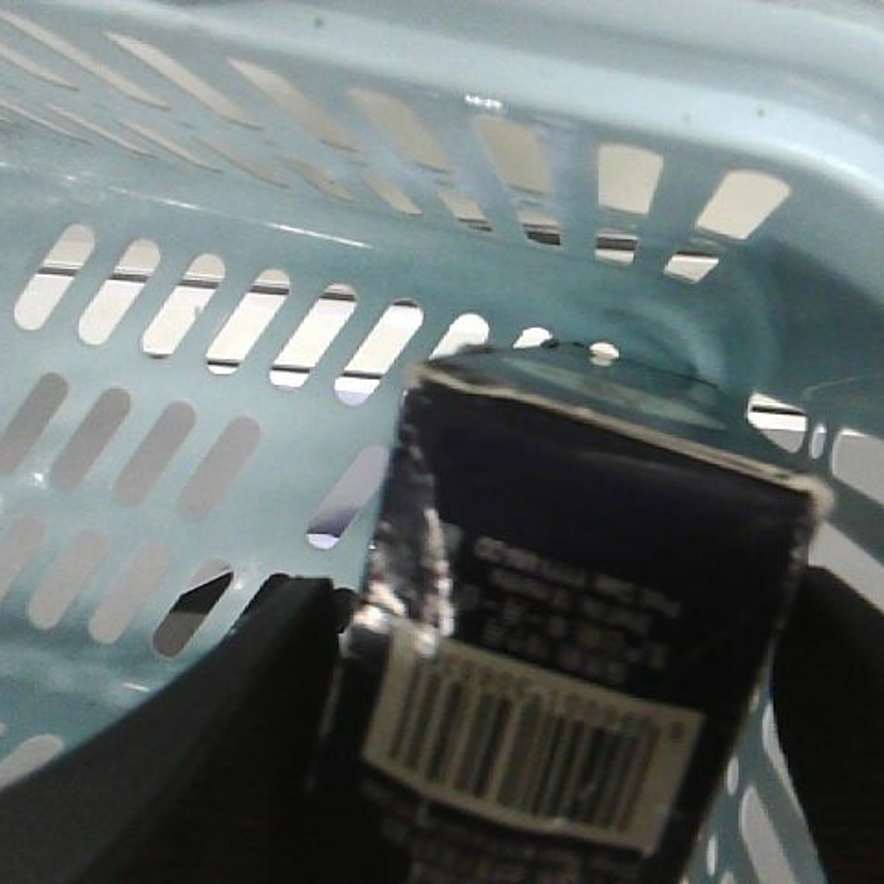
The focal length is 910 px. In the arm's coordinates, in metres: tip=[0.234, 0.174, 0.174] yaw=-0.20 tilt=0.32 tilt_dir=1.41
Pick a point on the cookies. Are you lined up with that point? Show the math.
Cookies: pixel (573, 588)
Spot straight below the gripper: (553, 641)
Error right in the image: about 0.001 m
Error up in the image: about 0.015 m
Image right, in the arm's axes = (cos(yaw), sin(yaw)) = (cos(-0.20), sin(-0.20)) = (0.980, -0.199)
Image up, in the arm's axes = (-sin(yaw), cos(yaw)) = (0.199, 0.980)
Move = error right * image right + error up * image up = 0.001 * (0.980, -0.199) + 0.015 * (0.199, 0.980) = (0.004, 0.015) m
Goal = tip + move = (0.234, 0.174) + (0.004, 0.015) = (0.238, 0.189) m
Distance to move = sqrt(0.004^2 + 0.015^2) = 0.016 m
Lined up (within 0.02 m)? 0.016 < 0.02, so yes
